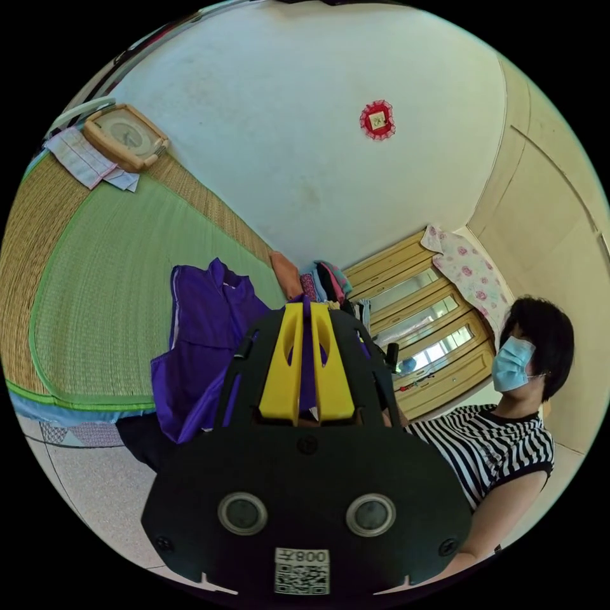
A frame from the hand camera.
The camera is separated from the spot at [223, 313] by 25.6 in.
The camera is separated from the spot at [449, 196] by 60.4 in.
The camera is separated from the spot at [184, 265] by 22.1 in.
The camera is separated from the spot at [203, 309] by 22.2 in.
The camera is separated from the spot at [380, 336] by 81.4 in.
